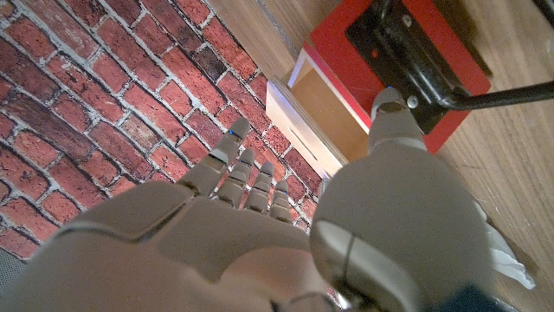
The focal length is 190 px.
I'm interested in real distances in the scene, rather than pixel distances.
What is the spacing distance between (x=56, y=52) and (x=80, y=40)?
0.061m

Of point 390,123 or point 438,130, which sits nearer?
point 390,123

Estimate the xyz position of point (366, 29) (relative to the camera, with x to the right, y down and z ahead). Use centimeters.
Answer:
(5.6, -7.9, 12.5)

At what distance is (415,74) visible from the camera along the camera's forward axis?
12.6 centimetres

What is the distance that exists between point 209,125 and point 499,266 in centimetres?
65.8

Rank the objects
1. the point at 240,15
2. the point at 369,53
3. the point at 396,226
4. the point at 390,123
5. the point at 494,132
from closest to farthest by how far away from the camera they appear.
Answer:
1. the point at 396,226
2. the point at 390,123
3. the point at 369,53
4. the point at 494,132
5. the point at 240,15

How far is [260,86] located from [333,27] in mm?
494

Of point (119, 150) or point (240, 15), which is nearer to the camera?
point (240, 15)

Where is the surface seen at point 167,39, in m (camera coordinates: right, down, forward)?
(-0.308, -0.311, 0.528)

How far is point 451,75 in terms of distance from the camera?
0.124m

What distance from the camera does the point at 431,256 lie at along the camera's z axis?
3.9 cm

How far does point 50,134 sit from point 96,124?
0.112 metres

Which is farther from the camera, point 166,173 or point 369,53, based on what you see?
point 166,173

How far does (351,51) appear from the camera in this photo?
0.124 metres

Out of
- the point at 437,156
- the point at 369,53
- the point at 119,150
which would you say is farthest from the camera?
the point at 119,150

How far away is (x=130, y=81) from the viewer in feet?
1.734

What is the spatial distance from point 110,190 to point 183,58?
407 millimetres

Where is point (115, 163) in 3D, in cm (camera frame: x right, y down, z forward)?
(-47.4, 0.1, 55.7)

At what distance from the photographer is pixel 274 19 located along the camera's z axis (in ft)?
1.060

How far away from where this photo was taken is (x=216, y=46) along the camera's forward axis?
55.0cm

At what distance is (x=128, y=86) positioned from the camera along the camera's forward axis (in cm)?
53.0

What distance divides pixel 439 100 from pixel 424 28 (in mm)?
45

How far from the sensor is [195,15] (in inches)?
20.83
